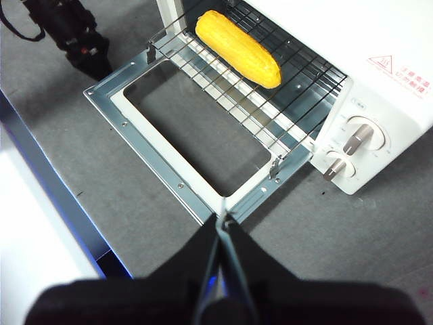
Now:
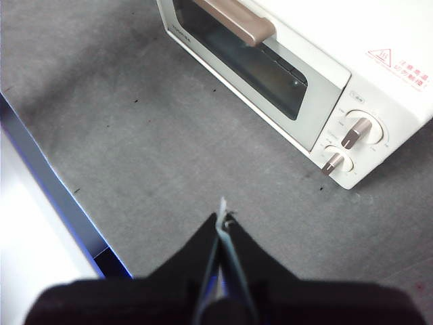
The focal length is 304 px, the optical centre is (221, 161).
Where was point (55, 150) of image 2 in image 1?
[59, 153]
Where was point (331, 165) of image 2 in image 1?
[333, 171]
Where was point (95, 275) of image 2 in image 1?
[96, 276]
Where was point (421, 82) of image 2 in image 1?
[422, 89]
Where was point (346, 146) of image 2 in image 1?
[347, 152]
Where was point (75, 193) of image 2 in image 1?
[78, 196]
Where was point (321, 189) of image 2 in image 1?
[323, 193]
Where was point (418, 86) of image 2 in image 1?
[419, 93]
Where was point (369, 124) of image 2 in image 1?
[371, 131]
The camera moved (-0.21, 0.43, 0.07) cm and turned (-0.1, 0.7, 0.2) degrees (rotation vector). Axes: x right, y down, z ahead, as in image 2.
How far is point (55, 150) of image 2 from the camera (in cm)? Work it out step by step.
Same point in image 1: (59, 153)
Lens distortion: small
Corrected for the turn = (59, 153) rotated by (0.1, -0.7, -0.2) degrees = (54, 153)
Shift in y = 153 - 150 = 3 px, too small to triangulate
Estimated depth ≈ 44.4 cm
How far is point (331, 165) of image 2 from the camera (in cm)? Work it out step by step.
Same point in image 1: (333, 171)
Lens distortion: small
Corrected for the turn = (333, 171) rotated by (0.1, -0.7, -0.2) degrees = (329, 170)
Shift in y = 170 - 165 = 5 px, too small to triangulate
Estimated depth ≈ 32.5 cm
